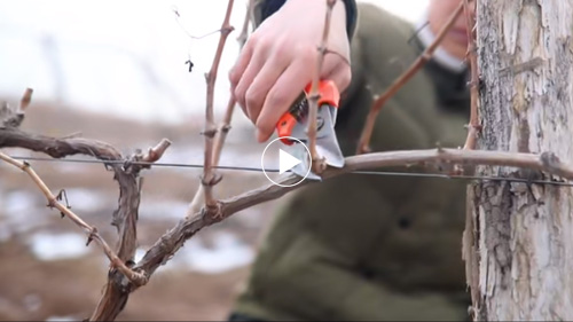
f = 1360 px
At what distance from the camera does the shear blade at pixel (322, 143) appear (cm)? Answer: Depth: 110 cm.
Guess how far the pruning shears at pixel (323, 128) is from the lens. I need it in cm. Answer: 110 cm.
